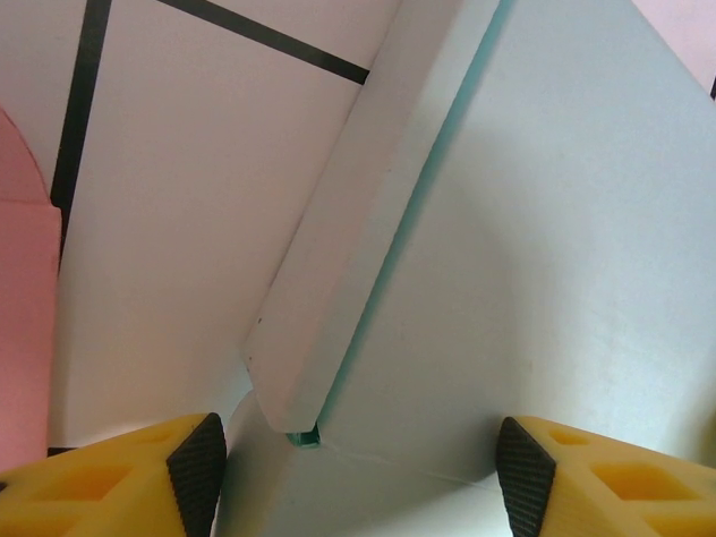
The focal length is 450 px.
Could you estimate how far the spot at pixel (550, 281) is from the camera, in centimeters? 9.4cm
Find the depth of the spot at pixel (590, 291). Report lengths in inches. 4.0in
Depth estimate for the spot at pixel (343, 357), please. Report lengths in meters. 0.077m
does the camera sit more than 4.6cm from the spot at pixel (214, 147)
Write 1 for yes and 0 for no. 1
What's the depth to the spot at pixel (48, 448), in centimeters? 9.4cm
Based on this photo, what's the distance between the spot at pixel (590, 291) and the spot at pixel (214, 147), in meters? 0.090m
